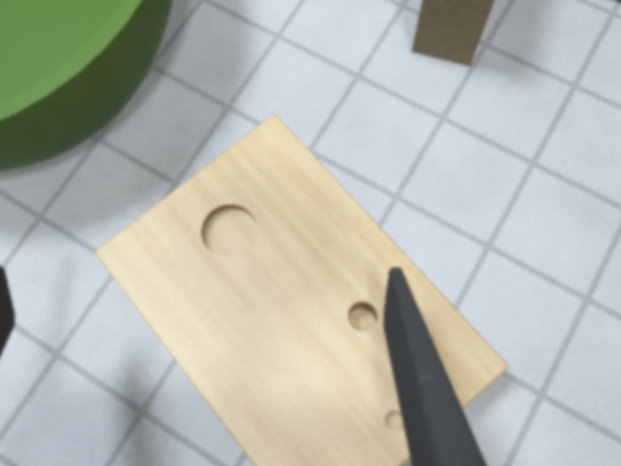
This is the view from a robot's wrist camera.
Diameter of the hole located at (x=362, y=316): 0.7 cm
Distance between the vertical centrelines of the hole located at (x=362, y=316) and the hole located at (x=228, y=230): 3.8 cm
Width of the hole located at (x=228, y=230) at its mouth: 1.4 cm
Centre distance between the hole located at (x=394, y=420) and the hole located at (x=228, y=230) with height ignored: 5.8 cm
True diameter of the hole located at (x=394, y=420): 0.4 cm
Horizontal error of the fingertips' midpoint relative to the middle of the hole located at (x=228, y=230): 2.1 cm
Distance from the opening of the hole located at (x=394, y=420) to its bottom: 0.3 cm
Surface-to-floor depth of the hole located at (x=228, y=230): 0.4 cm
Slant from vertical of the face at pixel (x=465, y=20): 0 deg
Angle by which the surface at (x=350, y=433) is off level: 0 deg
